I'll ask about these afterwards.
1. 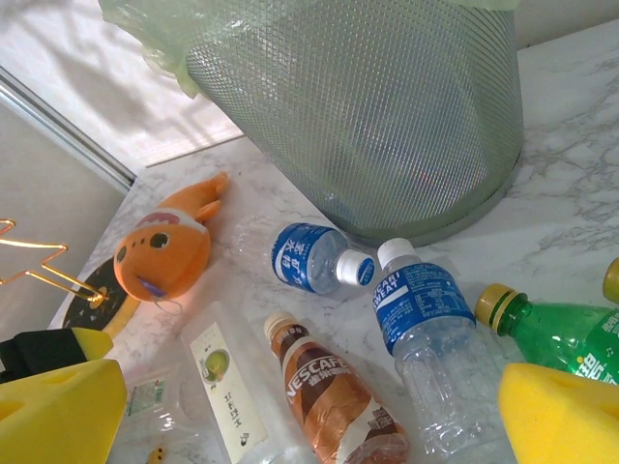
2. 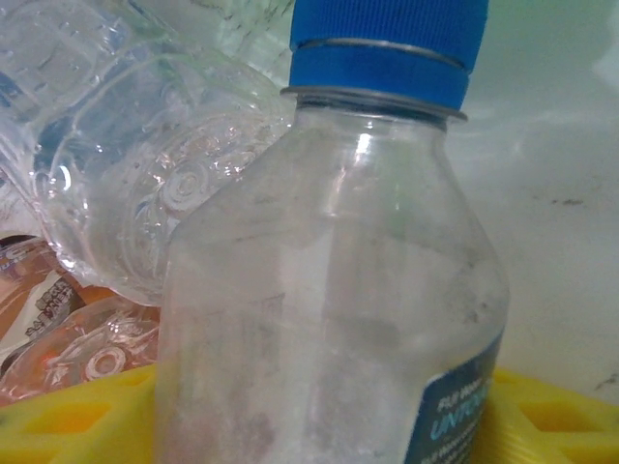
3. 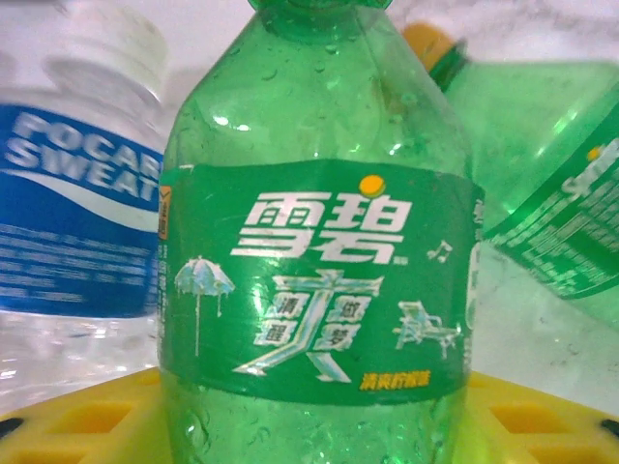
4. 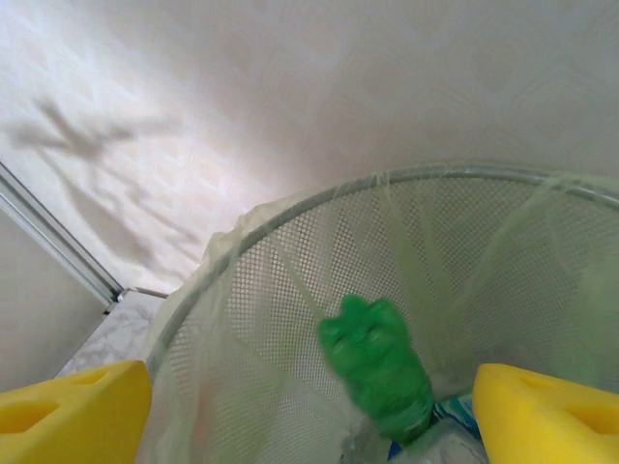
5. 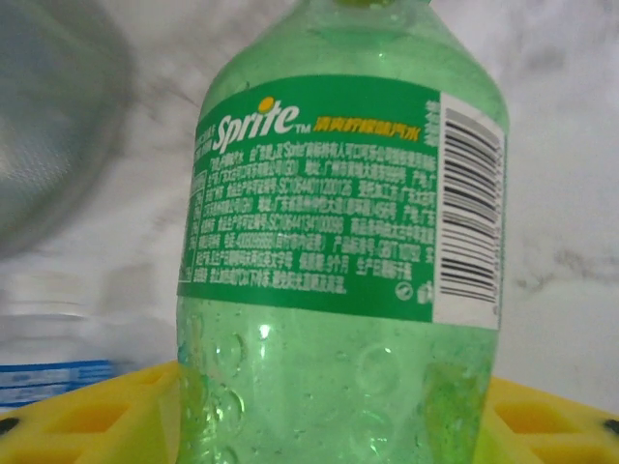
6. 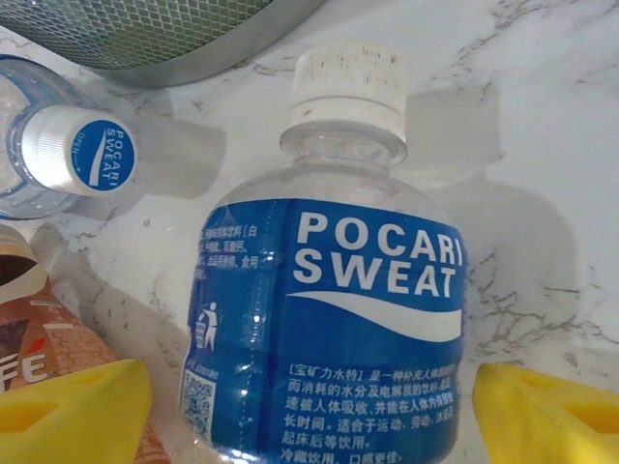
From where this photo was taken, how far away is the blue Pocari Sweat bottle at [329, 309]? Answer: 63 mm.
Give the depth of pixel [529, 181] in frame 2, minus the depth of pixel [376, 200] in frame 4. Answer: -174 mm.
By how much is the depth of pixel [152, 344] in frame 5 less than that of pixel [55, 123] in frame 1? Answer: 539 mm.
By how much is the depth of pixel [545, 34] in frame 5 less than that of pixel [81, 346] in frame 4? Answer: 468 mm.
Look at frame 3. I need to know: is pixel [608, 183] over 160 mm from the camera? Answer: No.
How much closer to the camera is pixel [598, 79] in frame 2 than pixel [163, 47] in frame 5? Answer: 186 mm.
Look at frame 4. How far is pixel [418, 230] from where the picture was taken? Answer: 258 mm.
